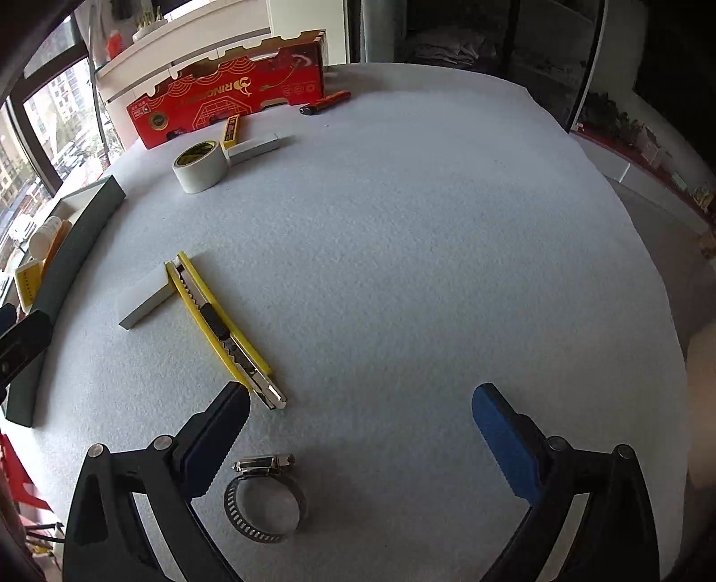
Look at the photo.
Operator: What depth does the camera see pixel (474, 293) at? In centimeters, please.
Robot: 14.3
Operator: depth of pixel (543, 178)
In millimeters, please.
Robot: 199
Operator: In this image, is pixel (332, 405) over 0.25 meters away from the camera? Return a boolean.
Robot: False
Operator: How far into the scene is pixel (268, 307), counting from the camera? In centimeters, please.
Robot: 14.2
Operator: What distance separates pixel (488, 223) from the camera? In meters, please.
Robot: 0.168
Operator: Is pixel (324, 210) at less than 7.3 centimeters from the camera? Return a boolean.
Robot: False
